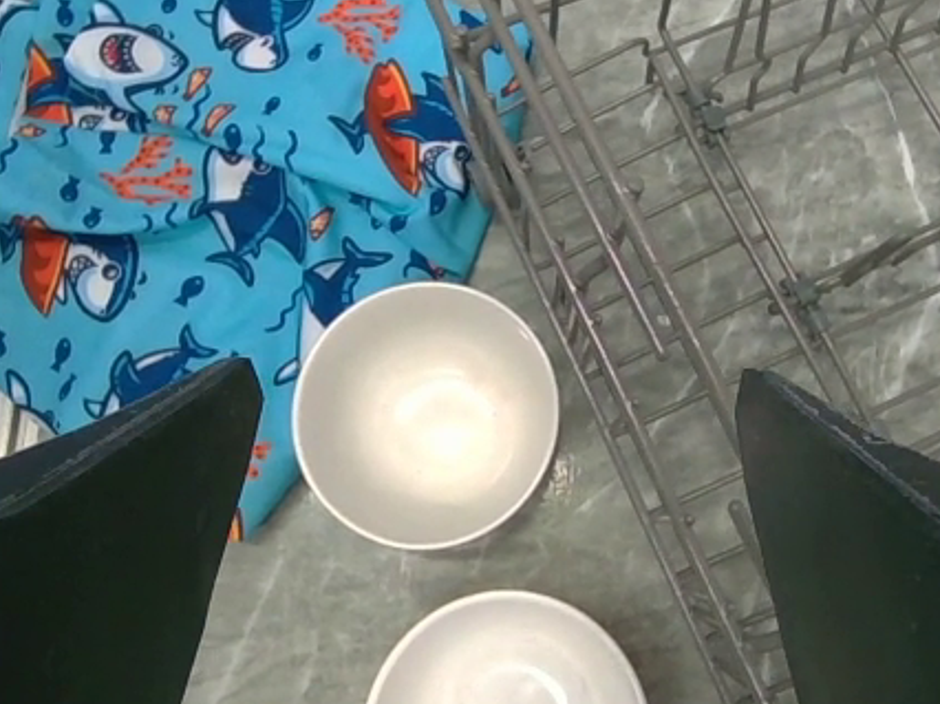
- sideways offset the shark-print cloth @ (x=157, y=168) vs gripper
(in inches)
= 7.3 to the left
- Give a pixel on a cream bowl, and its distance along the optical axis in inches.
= (x=426, y=416), 16.8 inches
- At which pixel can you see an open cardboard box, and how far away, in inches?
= no open cardboard box in view
